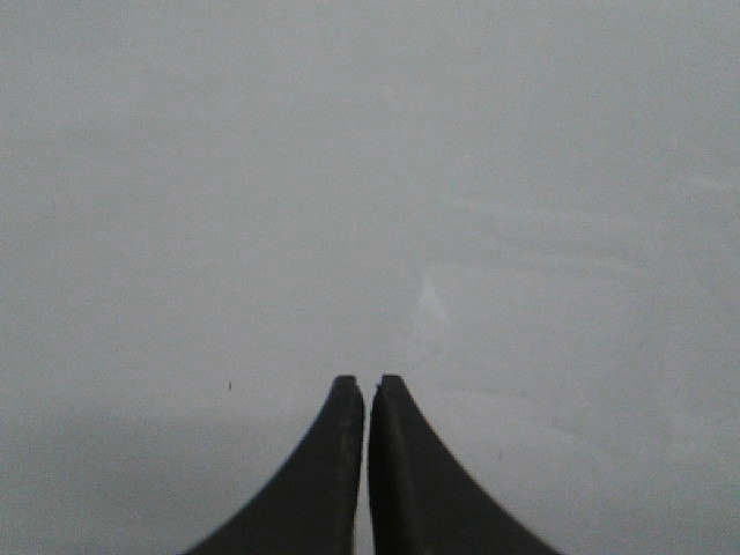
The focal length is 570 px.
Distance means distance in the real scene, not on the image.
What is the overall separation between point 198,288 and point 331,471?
18.7 cm

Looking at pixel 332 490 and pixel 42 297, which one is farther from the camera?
pixel 42 297

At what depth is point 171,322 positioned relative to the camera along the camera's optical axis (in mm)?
244

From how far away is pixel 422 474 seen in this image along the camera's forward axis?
0.078 meters

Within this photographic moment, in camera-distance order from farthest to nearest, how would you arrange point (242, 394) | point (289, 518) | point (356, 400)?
point (242, 394)
point (356, 400)
point (289, 518)

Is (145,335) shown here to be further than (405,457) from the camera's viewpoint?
Yes

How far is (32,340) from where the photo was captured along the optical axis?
0.789 ft

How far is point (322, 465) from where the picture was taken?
0.080m

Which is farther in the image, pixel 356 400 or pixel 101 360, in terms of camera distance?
pixel 101 360

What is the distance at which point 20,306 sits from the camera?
0.800 ft

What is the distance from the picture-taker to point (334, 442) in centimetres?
8.6

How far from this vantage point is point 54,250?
256mm

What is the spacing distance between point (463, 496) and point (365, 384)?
36 millimetres

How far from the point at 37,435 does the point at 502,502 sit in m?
0.199

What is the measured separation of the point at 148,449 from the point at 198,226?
0.099 metres

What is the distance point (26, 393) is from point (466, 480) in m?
0.229

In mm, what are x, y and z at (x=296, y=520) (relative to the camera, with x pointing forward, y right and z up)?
(66, -9, -31)

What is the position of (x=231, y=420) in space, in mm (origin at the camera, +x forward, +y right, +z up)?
(239, -58, -69)

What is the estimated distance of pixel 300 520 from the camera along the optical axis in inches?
2.60

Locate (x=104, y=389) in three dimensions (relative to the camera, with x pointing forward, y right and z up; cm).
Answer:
(23.9, -11.1, -5.6)

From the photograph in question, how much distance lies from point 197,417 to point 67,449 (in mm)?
59

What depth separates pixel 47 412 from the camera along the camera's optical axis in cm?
24.1

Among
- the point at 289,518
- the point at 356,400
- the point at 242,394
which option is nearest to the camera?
the point at 289,518
